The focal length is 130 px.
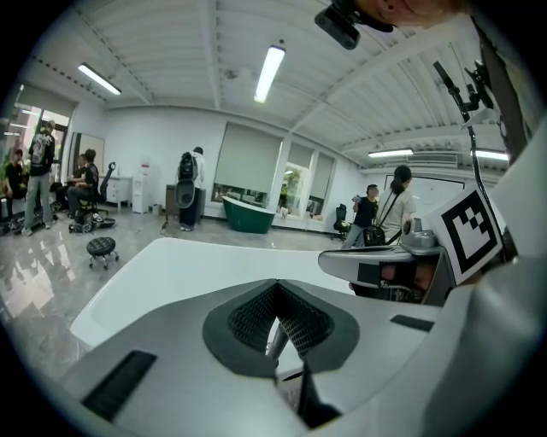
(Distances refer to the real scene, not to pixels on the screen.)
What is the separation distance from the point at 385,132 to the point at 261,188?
337.3 centimetres

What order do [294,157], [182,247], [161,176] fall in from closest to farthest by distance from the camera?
[182,247] < [161,176] < [294,157]

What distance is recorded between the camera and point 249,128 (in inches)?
118.25

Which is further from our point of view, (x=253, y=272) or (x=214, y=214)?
(x=214, y=214)

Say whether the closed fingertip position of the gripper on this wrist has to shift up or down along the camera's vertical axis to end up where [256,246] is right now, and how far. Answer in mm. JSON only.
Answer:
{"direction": "down", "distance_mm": 473}

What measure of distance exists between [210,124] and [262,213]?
2632mm

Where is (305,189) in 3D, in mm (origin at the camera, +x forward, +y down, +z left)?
(3839, -873, -922)

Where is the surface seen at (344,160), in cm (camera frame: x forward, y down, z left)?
(396.1, -199.7, -237.4)

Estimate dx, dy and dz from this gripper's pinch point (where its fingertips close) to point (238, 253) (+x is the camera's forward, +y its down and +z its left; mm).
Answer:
(738, 189, 255)

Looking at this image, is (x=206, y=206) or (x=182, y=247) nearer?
(x=182, y=247)

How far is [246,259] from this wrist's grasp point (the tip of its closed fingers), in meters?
0.797

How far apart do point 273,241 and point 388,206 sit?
2.162m

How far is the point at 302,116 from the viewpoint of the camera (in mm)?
2461

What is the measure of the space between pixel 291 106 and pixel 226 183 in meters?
2.417

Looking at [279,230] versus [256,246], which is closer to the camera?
[256,246]

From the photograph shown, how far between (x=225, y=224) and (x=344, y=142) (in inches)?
159.59

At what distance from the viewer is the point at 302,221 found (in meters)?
3.960

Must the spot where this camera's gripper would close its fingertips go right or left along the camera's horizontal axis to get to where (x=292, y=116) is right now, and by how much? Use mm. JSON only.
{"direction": "right", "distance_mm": 420}

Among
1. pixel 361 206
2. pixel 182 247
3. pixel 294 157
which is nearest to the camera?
pixel 182 247

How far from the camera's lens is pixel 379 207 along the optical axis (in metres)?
1.152

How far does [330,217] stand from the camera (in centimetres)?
426.4

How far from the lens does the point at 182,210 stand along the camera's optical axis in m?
2.090

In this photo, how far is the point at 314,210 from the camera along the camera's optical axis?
13.670 feet

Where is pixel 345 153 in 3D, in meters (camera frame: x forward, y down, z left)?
(3.641, -2.090, -2.277)

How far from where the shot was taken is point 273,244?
2.589 m

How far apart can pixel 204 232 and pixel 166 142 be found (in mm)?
2521

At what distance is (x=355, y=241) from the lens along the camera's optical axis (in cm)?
202.3
